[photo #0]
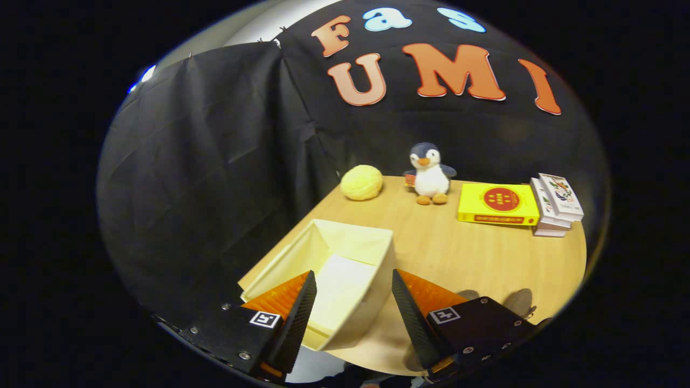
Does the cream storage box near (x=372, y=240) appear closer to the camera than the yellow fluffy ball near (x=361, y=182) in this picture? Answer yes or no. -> yes
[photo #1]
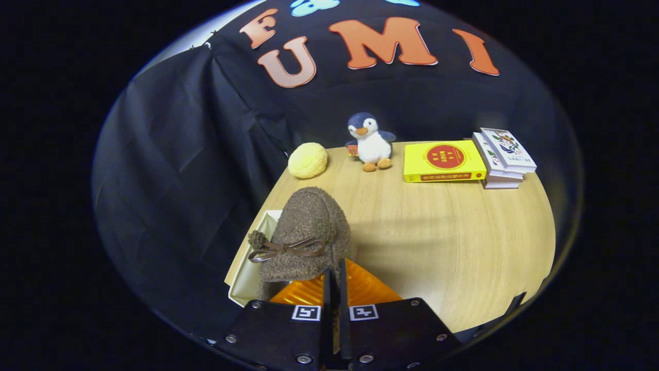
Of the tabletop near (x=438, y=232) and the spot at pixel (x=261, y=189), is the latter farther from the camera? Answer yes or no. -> yes
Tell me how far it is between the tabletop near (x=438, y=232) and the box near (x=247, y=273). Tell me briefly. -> About 475 mm, straight-line.
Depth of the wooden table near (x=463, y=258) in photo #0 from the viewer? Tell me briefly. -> Somewhere near 358 mm.
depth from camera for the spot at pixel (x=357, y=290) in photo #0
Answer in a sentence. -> I'd estimate 378 mm.
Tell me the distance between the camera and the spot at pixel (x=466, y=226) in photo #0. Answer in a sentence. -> It's 439 mm away.
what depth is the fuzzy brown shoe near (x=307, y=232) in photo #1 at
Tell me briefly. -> Approximately 152 mm.
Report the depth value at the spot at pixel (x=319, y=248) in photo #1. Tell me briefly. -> Roughly 137 mm.
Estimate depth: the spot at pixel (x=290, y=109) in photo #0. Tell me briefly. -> Somewhere near 925 mm.
